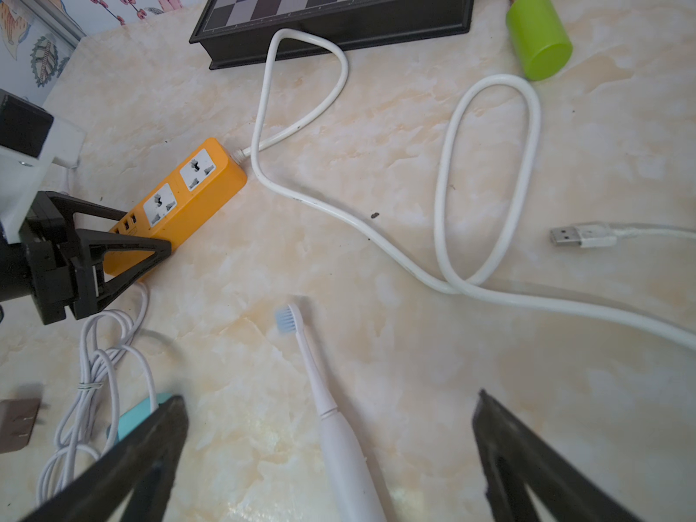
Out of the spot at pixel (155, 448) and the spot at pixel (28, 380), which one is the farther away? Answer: the spot at pixel (28, 380)
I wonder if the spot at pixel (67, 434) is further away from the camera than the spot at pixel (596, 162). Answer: yep
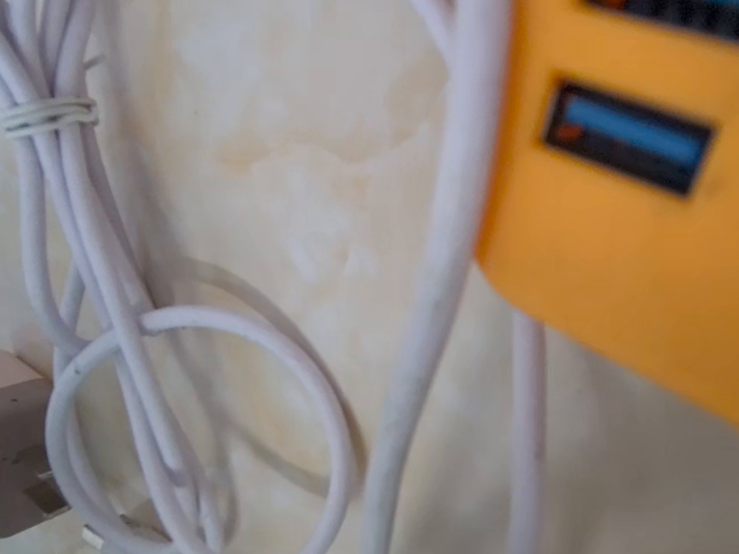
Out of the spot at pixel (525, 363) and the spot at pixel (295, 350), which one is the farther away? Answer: the spot at pixel (295, 350)
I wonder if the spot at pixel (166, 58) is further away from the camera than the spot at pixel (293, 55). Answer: yep
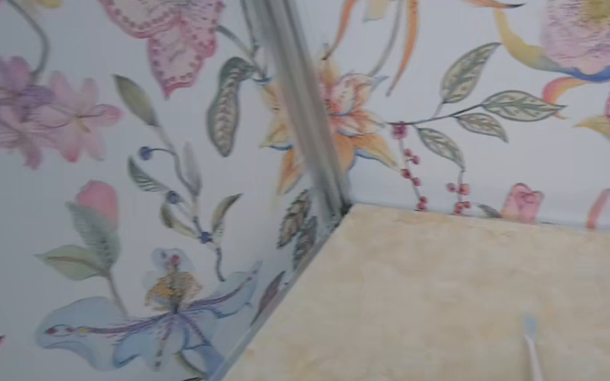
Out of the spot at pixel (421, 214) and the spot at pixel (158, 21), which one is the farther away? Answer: the spot at pixel (421, 214)
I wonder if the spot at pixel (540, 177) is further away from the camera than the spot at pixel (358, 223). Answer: nope
